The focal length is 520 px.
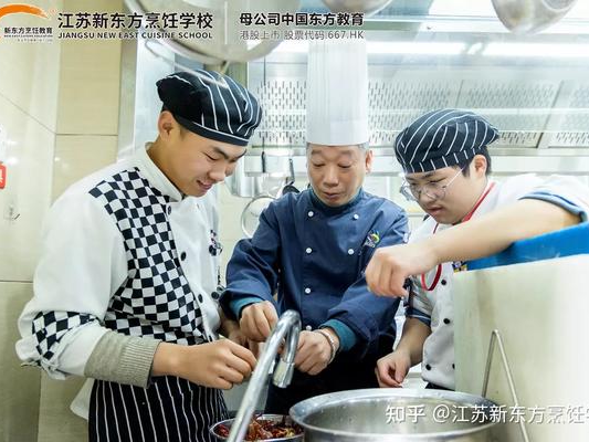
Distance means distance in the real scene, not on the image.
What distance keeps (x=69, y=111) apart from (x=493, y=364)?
1639 mm

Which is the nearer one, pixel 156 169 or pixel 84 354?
pixel 84 354

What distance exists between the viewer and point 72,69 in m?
1.90

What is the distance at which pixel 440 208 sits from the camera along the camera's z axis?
145cm

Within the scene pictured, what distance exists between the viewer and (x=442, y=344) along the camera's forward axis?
4.64 ft

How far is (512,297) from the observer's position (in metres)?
0.83

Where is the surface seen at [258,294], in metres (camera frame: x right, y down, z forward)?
(-0.10, 0.20, 1.44)

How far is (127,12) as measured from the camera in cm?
195

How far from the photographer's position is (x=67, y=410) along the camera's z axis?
1.74m

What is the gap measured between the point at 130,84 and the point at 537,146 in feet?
6.14

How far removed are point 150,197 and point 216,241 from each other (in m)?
0.34

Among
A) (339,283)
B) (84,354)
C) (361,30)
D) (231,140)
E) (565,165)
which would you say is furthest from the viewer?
(565,165)

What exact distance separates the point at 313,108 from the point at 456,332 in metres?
0.87

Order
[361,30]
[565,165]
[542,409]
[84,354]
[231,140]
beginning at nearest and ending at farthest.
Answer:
[542,409]
[84,354]
[231,140]
[361,30]
[565,165]

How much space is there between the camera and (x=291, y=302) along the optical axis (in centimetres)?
159

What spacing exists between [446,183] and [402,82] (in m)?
1.06

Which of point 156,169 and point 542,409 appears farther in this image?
point 156,169

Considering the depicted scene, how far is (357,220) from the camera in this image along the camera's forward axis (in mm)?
1579

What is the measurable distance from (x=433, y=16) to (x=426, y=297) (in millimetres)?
1181

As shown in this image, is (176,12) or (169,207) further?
(169,207)

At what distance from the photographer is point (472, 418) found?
741 mm

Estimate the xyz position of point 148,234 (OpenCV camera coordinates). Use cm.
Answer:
(-35, 3, 124)

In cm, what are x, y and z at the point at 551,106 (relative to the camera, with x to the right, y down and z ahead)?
(120, -53, 239)
